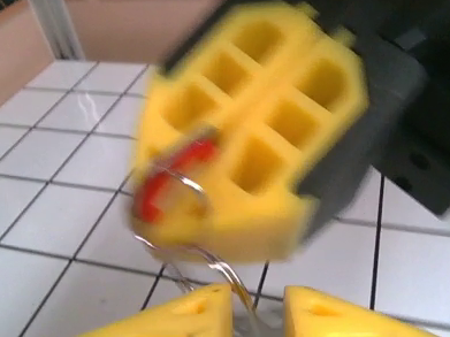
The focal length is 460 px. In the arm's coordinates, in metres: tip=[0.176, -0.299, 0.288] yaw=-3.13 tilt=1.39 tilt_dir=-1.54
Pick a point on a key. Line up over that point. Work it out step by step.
Key: at (159, 189)
Spot straight below the gripper: below the image
Gap right in the image ≈ -0.019 m
Gap up in the image ≈ 0.016 m
Image right, in the arm's axes = (cos(yaw), sin(yaw)) = (cos(-3.13), sin(-3.13)) = (-1.000, -0.012)
Image up, in the arm's axes = (-sin(yaw), cos(yaw)) = (0.012, -1.000)
Move = gap right × image right + gap up × image up = -0.019 × (-1.000, -0.012) + 0.016 × (0.012, -1.000) = (0.019, -0.016) m
Target = tip + move = (0.176, -0.299) + (0.019, -0.016) = (0.195, -0.315) m
Length of the move = √(0.019² + (-0.016)²) = 0.025 m
Lined up before moving (within 0.02 m)? 0.025 ≥ 0.02, so no
